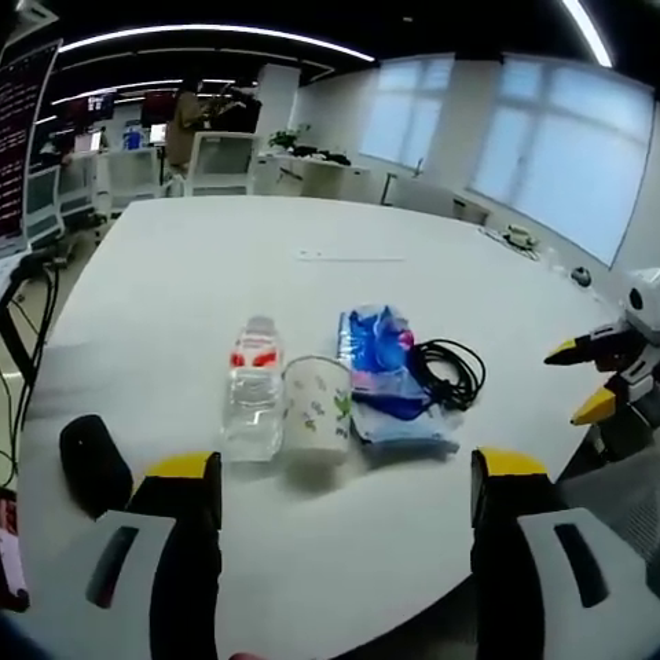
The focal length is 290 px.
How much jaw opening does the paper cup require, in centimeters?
about 5cm
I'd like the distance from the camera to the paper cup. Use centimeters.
about 23cm
